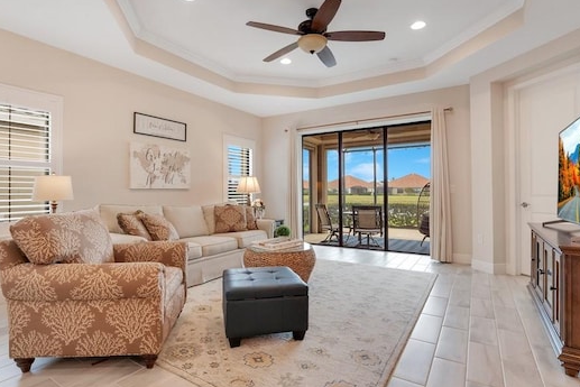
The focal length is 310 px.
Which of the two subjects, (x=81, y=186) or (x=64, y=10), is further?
(x=81, y=186)

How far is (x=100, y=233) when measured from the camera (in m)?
2.21

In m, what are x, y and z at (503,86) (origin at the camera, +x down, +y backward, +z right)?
(-1.40, -4.20, 2.80)

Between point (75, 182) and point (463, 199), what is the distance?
529cm

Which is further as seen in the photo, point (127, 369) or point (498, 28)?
point (498, 28)

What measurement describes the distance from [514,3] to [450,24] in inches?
23.4

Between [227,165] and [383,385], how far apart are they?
455 centimetres

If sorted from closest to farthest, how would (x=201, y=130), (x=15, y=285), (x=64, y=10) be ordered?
(x=15, y=285)
(x=64, y=10)
(x=201, y=130)

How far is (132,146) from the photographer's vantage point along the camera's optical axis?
4082 millimetres

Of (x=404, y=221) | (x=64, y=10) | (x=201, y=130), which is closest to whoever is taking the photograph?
(x=64, y=10)

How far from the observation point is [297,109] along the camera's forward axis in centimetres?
601

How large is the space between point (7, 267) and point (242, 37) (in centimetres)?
325

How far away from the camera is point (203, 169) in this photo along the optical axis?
5162 millimetres

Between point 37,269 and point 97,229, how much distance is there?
514 millimetres

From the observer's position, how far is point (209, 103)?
5.30 m

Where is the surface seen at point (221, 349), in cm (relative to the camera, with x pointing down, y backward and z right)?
(107, -208, -47)

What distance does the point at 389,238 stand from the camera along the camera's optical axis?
689 cm

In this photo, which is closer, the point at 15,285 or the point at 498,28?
the point at 15,285

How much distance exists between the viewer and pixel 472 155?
4.43m

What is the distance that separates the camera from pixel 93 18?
2.84 metres

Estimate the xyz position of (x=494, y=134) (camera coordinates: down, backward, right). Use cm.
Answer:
(-78, -417, 268)

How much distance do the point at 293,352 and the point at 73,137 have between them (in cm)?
337

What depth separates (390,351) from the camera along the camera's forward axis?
2.08 meters
